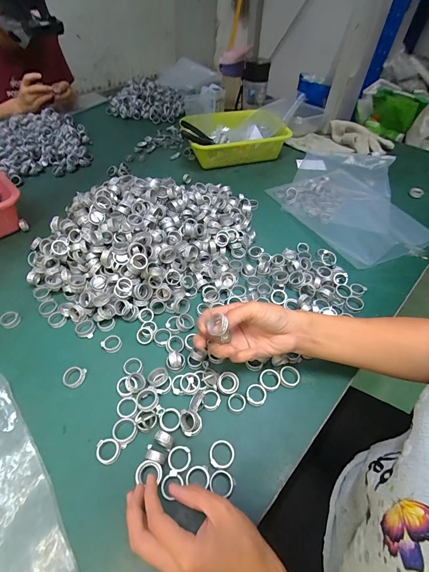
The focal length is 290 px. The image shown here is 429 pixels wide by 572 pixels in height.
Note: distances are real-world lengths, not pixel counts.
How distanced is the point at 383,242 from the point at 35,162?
84.6 centimetres

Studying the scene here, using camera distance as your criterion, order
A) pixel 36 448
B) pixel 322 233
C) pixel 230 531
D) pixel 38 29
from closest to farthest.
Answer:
1. pixel 230 531
2. pixel 36 448
3. pixel 322 233
4. pixel 38 29

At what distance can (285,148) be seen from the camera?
855 mm

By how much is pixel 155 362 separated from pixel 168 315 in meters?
0.078

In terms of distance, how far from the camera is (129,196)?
0.497m

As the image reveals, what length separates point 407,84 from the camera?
58.79 inches

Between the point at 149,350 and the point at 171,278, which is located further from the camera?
the point at 171,278

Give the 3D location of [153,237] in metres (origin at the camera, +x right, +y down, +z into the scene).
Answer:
(-0.101, -0.080, 0.473)

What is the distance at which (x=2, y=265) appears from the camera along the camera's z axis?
53.0 centimetres

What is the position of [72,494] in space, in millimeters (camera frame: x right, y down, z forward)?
(-151, 221, 305)

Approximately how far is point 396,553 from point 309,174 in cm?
75.8

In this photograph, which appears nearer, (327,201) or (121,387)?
(121,387)

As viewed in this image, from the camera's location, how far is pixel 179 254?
0.483m

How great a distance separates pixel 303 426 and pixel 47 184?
772mm

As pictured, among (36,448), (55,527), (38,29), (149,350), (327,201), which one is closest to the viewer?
(55,527)

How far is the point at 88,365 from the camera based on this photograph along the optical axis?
401mm

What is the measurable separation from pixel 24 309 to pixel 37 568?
327 mm

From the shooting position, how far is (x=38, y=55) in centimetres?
93.8

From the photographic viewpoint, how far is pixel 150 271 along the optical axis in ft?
1.460

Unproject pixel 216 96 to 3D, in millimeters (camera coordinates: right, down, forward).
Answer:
(6, -583, 882)

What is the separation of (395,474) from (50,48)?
135.3 cm

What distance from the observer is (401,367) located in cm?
34.9

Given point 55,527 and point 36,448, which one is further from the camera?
point 36,448
